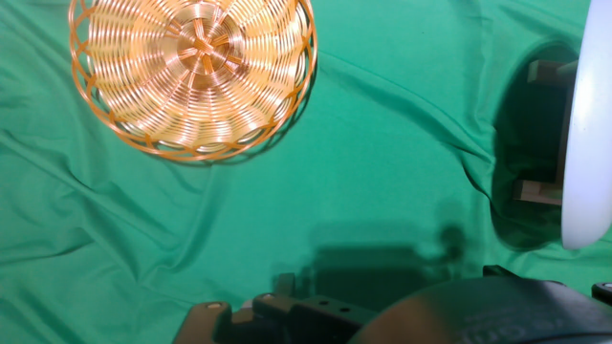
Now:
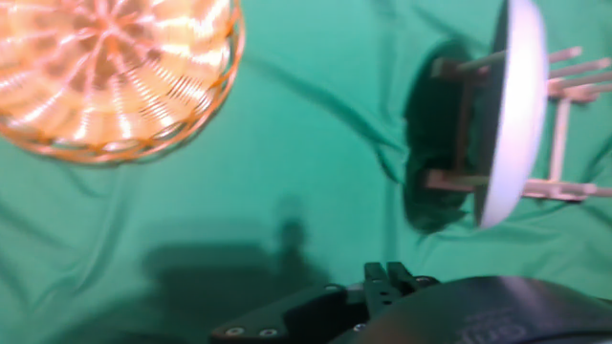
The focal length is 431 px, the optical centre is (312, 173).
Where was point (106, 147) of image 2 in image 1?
[199, 150]
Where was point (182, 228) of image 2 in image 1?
[261, 225]
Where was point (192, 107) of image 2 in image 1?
[271, 115]
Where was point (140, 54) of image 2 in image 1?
[230, 70]
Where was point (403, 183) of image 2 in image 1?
[489, 195]
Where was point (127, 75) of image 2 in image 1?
[220, 88]
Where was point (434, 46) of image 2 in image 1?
[531, 48]
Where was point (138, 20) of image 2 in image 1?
[229, 40]
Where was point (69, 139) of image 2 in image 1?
[170, 143]
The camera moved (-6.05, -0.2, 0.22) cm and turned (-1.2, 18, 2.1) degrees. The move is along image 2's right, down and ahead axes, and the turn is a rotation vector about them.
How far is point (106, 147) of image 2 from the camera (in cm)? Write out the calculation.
Same point in image 1: (199, 150)
Lens distortion: small
Corrected for the turn = (199, 150) rotated by (1.2, -18, -2.1) degrees = (34, 144)
Disparity in x = 34 − 106 = -72 px
Pixels from centre = 34 − 312 = -278 px
Depth = (focal length × move right − pixels from centre × move ahead) / disparity = (431 × (-6.05) − (-278) × 0.22) / (-72) = (-2607.55 − (-61.16)) / (-72) = -2546.39 / (-72) = 35.4 cm
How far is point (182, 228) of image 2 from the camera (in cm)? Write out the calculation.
Same point in image 1: (261, 225)
Lens distortion: small
Corrected for the turn = (261, 225) rotated by (1.2, -18, -2.1) degrees = (116, 225)
Disparity in x = 116 − 182 = -66 px
Pixels from centre = 116 − 312 = -196 px
Depth = (focal length × move right − pixels from centre × move ahead) / disparity = (431 × (-6.05) − (-196) × 0.22) / (-66) = (-2607.55 − (-43.12)) / (-66) = -2564.43 / (-66) = 38.9 cm
